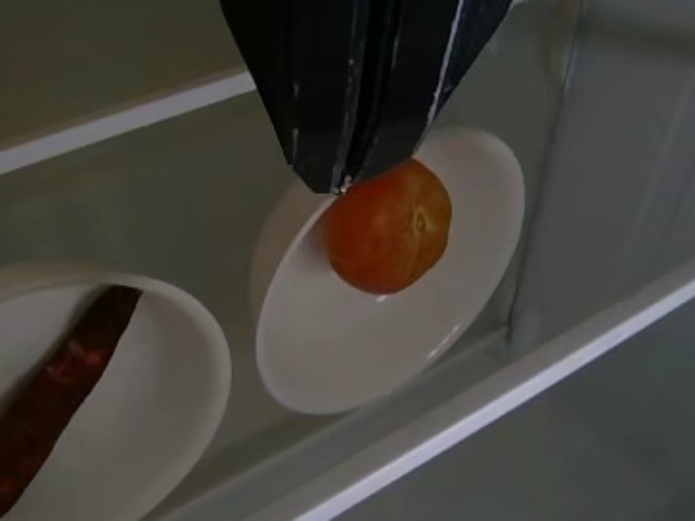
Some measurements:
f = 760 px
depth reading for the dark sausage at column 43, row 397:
11.6 inches.
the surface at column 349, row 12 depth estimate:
2.8 inches.
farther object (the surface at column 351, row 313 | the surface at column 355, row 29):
The surface at column 351, row 313.
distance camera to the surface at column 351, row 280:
13.0 inches.
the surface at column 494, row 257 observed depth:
14.8 inches.
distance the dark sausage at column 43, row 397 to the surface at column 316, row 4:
10.5 inches.
